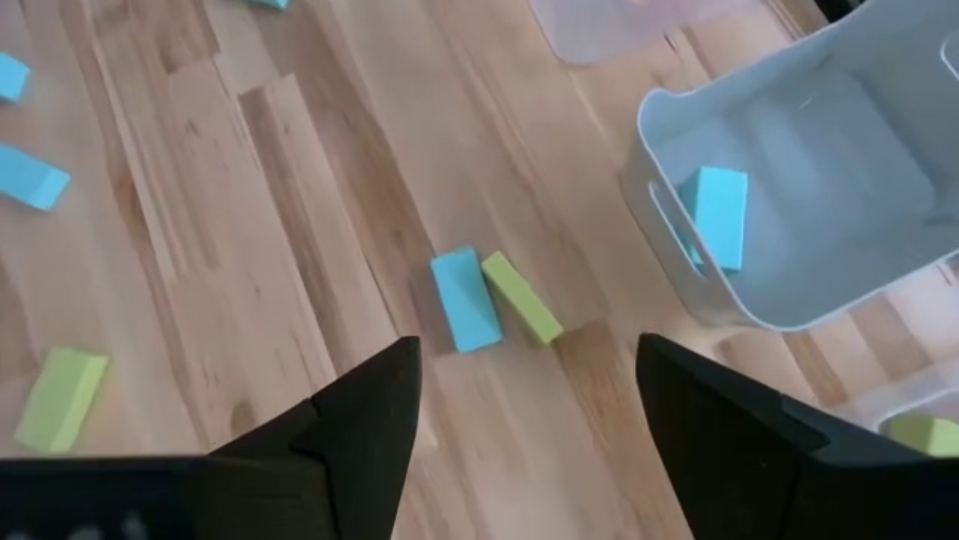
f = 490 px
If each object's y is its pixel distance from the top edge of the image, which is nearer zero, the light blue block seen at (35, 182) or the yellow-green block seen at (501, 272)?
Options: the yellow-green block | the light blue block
the light blue block
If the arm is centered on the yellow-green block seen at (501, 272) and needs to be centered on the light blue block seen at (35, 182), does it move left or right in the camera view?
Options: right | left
left
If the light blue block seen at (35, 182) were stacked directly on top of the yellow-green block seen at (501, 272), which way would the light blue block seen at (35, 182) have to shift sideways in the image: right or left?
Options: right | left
right
